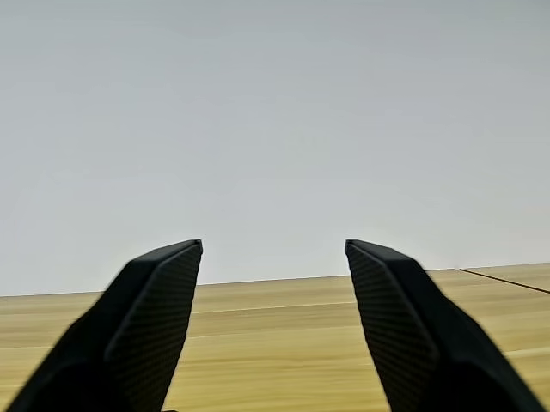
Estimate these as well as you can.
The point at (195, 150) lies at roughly 0.636 m from the camera.
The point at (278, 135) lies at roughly 0.632 m from the camera.
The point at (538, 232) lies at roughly 0.661 m from the camera.
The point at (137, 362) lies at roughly 0.061 m from the camera.
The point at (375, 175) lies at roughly 0.646 m from the camera.
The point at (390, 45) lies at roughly 0.588 m from the camera.
